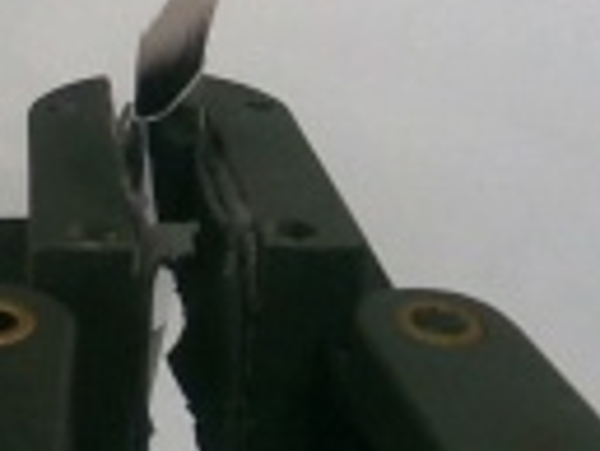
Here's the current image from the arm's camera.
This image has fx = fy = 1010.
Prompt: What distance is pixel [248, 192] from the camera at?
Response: About 0.086 m.

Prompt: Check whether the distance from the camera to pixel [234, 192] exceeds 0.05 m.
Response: Yes.

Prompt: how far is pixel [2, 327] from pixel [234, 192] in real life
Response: About 0.025 m.

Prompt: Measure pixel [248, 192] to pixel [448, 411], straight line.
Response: About 0.027 m.

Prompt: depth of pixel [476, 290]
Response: About 0.250 m.

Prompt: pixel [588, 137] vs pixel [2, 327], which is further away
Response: Pixel [588, 137].

